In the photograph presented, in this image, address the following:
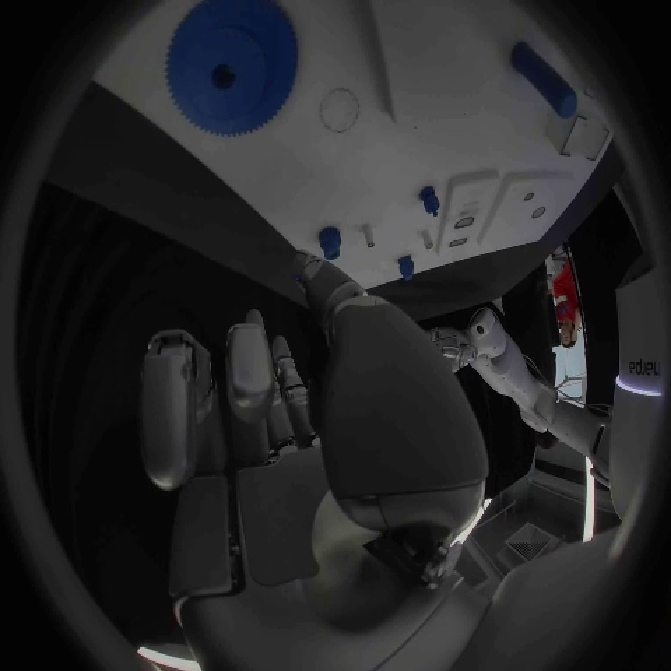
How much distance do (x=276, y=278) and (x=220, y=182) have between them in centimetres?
15.0

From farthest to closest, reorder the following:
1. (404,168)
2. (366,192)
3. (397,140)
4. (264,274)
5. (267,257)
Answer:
1. (264,274)
2. (267,257)
3. (366,192)
4. (404,168)
5. (397,140)

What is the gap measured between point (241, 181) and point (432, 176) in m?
0.15

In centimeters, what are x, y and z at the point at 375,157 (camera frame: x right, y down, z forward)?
(3.1, -10.1, 10.8)

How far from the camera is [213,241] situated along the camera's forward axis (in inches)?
6.16

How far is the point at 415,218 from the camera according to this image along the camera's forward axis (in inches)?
6.72

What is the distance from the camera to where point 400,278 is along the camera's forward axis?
12.25 inches

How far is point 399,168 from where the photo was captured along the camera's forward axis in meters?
0.12

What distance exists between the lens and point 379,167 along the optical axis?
11.6cm

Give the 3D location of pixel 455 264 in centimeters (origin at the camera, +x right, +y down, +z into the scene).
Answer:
(21.8, -9.8, 27.9)

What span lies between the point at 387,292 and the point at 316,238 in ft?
0.73

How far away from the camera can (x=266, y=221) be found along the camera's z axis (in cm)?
15.3

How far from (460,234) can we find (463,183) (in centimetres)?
7.5

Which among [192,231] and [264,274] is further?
[264,274]

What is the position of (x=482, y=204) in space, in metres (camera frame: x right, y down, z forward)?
(0.157, -0.107, 0.138)

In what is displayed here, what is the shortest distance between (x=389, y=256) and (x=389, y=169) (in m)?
0.12

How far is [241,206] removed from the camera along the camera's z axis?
5.13 inches

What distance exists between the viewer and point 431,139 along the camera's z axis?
3.66 inches

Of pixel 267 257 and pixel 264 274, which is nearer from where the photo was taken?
pixel 267 257

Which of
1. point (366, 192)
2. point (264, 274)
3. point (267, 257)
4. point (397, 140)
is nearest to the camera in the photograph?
point (397, 140)

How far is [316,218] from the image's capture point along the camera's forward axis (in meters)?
0.16

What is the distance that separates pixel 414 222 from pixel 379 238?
0.137ft

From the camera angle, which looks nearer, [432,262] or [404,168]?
[404,168]
